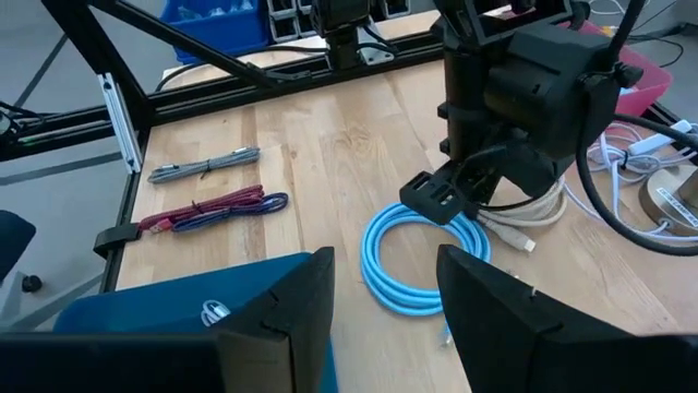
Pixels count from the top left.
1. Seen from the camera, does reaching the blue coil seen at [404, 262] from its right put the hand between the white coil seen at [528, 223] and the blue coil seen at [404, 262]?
yes
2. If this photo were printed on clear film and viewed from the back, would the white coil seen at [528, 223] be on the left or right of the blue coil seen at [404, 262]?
left
